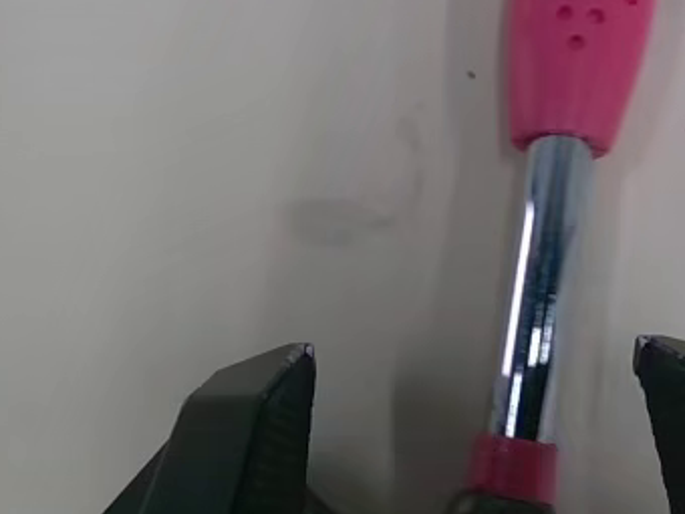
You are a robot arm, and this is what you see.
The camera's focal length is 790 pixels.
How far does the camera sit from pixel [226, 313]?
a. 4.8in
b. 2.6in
a
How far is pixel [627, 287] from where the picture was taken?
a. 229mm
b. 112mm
b
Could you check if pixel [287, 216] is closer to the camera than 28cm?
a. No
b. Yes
b
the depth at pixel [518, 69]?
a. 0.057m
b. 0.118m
b
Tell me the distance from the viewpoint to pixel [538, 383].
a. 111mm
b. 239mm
a
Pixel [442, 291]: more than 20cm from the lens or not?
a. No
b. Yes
a
